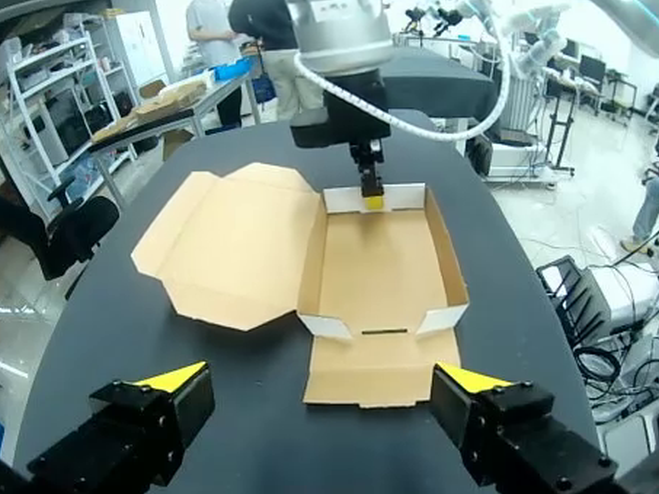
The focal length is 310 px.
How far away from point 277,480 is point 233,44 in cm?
234.7

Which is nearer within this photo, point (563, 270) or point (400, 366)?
point (400, 366)

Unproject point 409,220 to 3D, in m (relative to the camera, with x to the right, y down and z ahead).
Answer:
(0.110, -0.037, 0.411)

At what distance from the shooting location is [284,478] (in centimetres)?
19.6

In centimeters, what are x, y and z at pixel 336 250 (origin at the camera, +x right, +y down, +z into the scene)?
(0.9, 0.5, 38.4)

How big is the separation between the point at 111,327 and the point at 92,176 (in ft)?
9.398

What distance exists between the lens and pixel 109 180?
57.23 inches

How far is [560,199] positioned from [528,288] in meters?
1.868

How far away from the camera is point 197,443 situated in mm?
221

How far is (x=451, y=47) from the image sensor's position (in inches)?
118.80

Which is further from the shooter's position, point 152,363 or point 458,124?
point 458,124

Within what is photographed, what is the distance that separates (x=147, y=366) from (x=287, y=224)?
23.6 cm

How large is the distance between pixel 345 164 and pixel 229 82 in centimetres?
150.1

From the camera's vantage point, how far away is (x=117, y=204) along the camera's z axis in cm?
152.4

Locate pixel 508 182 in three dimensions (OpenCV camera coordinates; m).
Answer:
(1.179, -0.440, 1.748)

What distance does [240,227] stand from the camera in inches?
13.08

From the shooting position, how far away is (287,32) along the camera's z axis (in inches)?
51.18

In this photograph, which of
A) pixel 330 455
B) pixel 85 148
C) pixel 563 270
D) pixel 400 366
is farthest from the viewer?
pixel 85 148

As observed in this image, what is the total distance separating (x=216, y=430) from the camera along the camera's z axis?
23.1cm

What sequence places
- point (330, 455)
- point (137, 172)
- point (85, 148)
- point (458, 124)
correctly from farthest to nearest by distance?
1. point (137, 172)
2. point (85, 148)
3. point (458, 124)
4. point (330, 455)

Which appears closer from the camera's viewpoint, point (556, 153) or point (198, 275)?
point (198, 275)

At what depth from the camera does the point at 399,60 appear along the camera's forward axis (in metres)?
1.359

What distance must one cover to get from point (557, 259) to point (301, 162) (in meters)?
1.277
